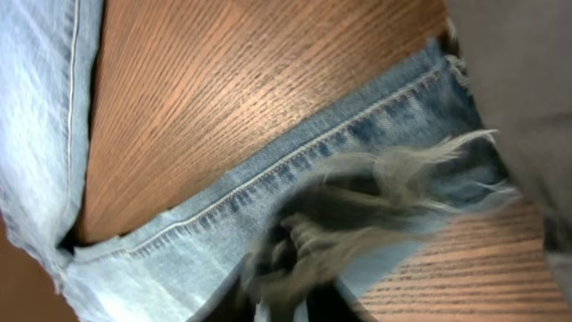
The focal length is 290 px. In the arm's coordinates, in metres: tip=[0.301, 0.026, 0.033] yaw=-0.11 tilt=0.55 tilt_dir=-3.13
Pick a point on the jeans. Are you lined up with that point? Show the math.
Jeans: at (144, 276)
Going straight down, the gripper lands at: (334, 200)
Offset right in the image ≈ -0.215 m
Offset up in the image ≈ -0.193 m
Image right, in the arm's axes = (cos(yaw), sin(yaw)) = (cos(-0.11), sin(-0.11)) = (0.994, -0.110)
Image up, in the arm's axes = (-sin(yaw), cos(yaw)) = (0.110, 0.994)
Move = offset right × image right + offset up × image up = -0.215 × (0.994, -0.110) + (-0.193) × (0.110, 0.994) = (-0.235, -0.168) m
Target = tip + move = (0.301, 0.026) + (-0.235, -0.168) = (0.066, -0.142) m
Length of the move = √((-0.235)² + (-0.168)²) = 0.289 m
Lined up (within 0.02 m)? 0.289 ≥ 0.02, so no
